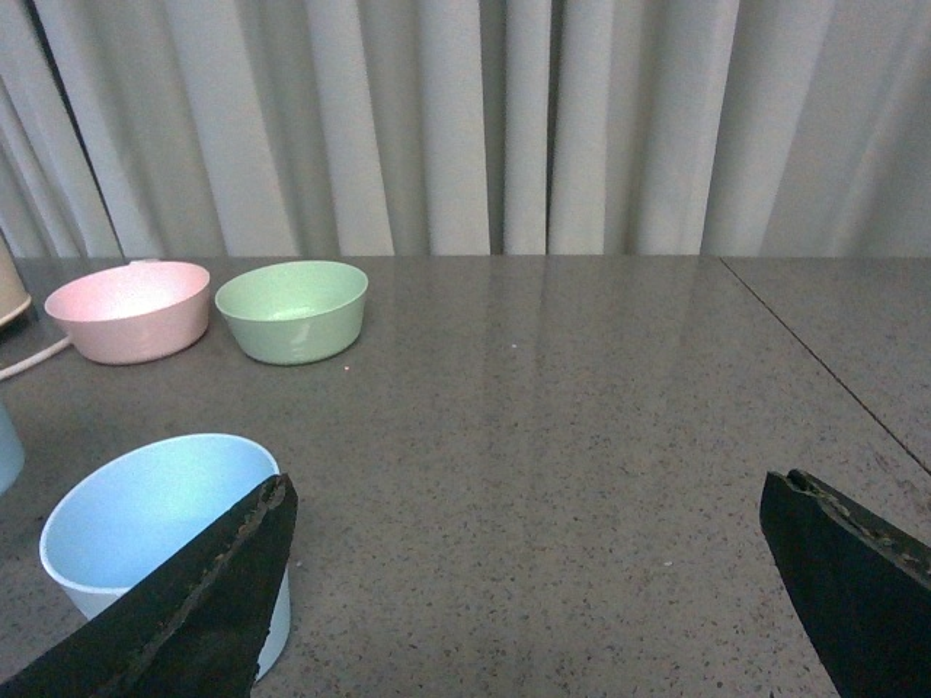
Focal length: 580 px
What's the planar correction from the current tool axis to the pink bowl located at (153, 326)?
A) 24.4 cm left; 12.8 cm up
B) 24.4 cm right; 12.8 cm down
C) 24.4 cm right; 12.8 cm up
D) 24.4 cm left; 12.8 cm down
D

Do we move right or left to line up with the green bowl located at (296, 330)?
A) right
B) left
B

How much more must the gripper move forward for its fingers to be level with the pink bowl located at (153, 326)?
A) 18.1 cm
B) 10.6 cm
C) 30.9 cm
C

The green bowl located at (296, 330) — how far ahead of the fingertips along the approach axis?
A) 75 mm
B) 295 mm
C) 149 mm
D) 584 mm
B

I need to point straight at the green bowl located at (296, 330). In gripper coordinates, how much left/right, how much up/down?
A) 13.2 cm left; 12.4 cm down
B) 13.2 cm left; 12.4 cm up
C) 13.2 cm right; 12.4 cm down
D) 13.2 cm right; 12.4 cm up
A

